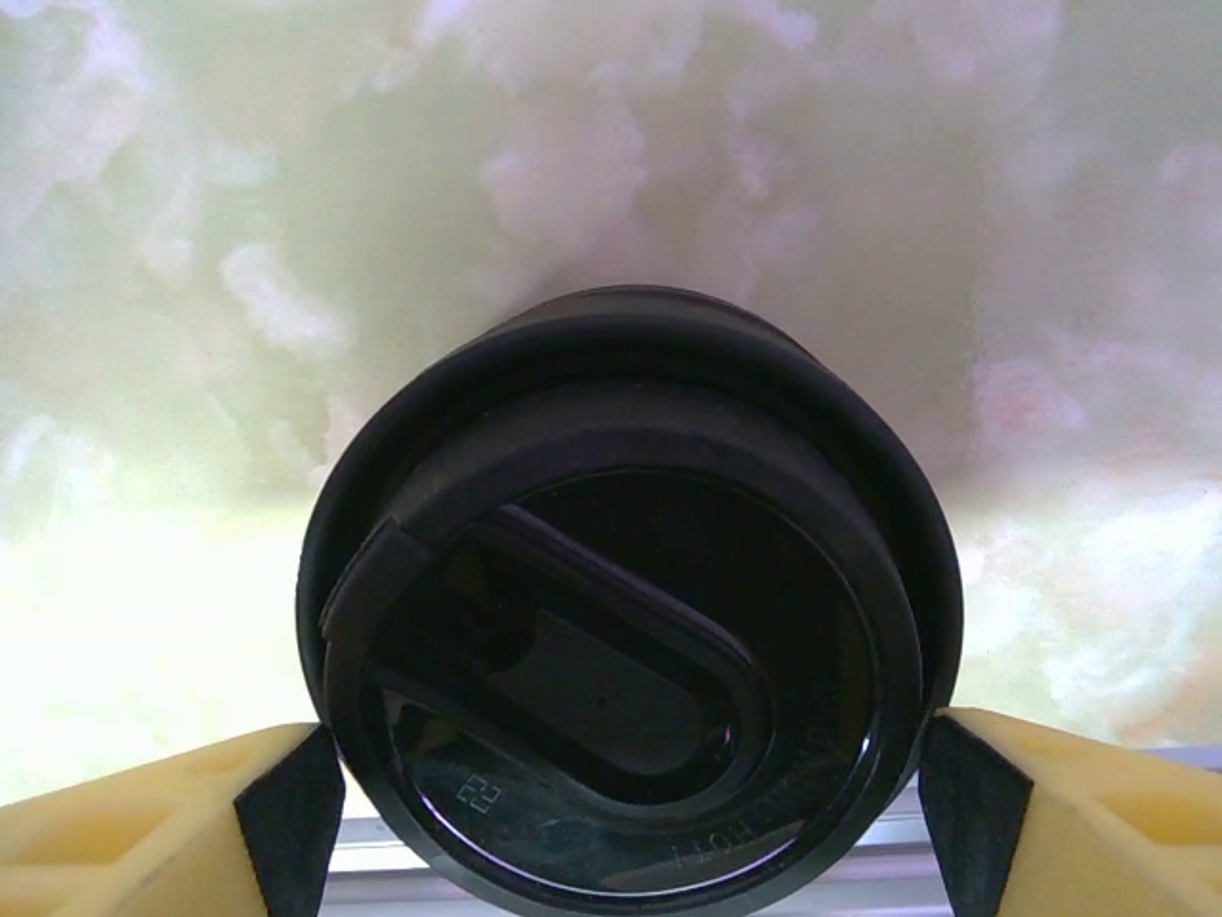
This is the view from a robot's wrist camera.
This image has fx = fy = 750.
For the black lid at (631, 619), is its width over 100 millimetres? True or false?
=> False.
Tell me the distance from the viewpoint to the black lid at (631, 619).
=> The camera is 3 inches from the black lid at (631, 619).
